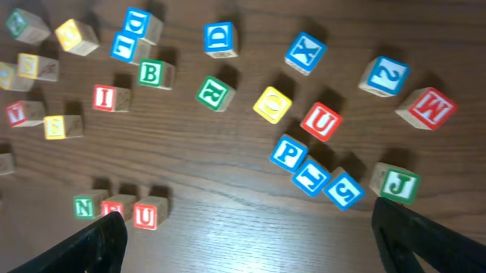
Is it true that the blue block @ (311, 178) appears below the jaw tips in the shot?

no

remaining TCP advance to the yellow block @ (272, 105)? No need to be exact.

7 in

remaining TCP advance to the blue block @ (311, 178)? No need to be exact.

6 in

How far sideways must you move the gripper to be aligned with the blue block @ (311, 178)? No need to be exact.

3 in right

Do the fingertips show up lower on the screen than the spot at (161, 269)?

no

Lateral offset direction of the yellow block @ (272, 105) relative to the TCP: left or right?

right

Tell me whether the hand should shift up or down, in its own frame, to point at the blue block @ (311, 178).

down

